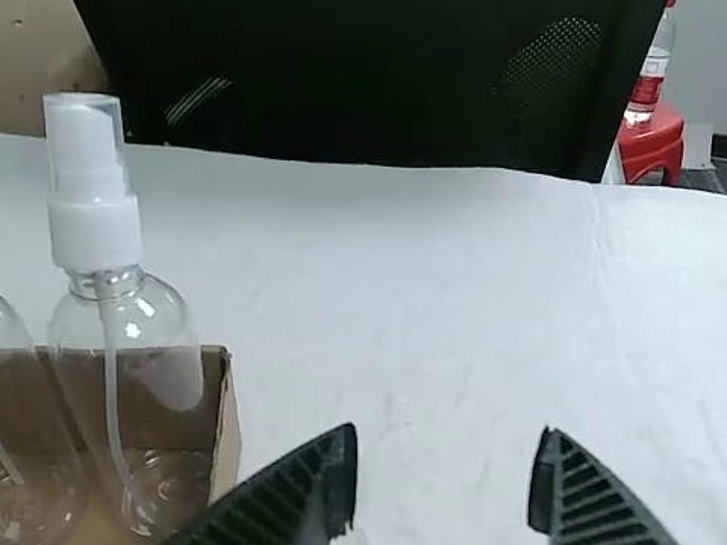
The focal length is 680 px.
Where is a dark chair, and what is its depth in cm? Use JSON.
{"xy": [390, 49], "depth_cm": 51.7}
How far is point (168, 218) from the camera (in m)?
0.400
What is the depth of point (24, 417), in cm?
21.8
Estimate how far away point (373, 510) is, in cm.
25.4
